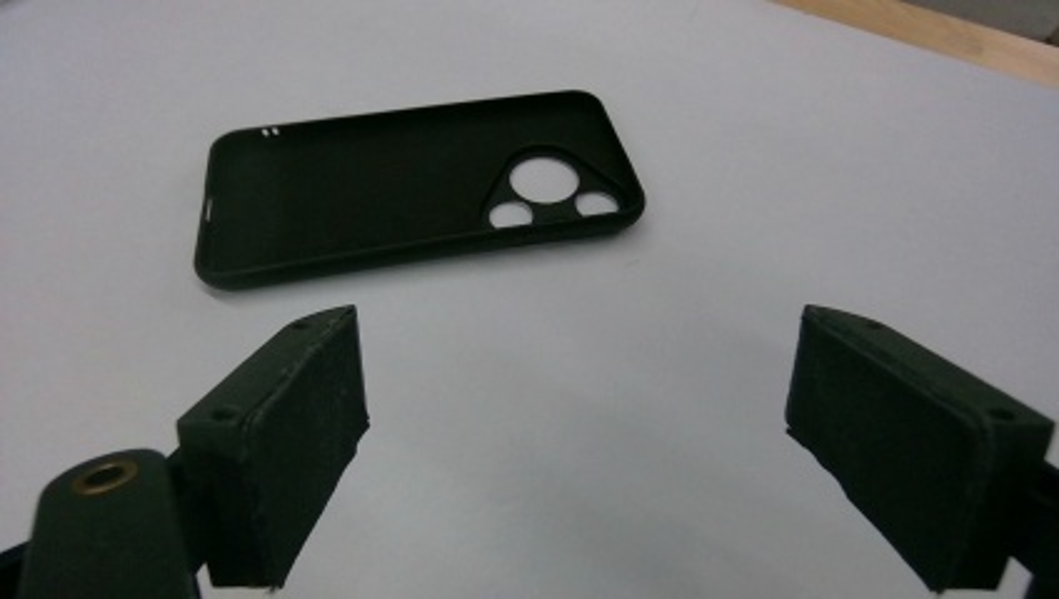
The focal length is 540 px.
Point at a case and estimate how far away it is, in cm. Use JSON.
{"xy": [413, 188], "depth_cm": 22.3}
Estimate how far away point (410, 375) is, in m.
0.179
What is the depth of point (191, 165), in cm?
22.5
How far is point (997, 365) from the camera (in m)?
0.190
